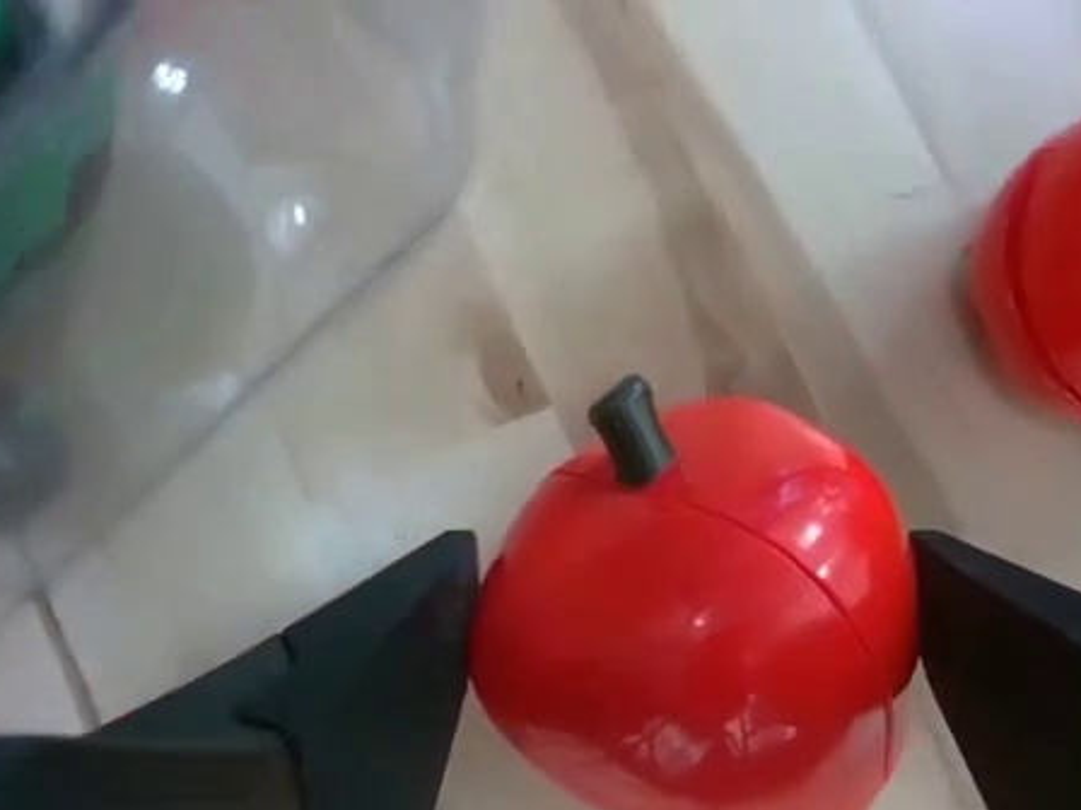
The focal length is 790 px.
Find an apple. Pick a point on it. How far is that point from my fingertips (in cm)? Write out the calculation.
Where the fingertips would meet: pixel (715, 566), depth ~ 10.9 cm
Apple: pixel (691, 640), depth ~ 8.3 cm
Ahead = object depth - fingertip depth = 8.3 - 10.9 = -2.6 cm
Right of the fingertips ~ -0.5 cm
Down from the fingertips ~ 0.3 cm
Total distance = sqrt(ahead**2 + right**2 + down**2) = sqrt((-2.6)**2 + (-0.5)**2 + 0.3**2) = 2.7 cm
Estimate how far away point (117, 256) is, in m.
0.133
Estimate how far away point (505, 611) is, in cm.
9.2
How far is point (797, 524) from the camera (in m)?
0.088
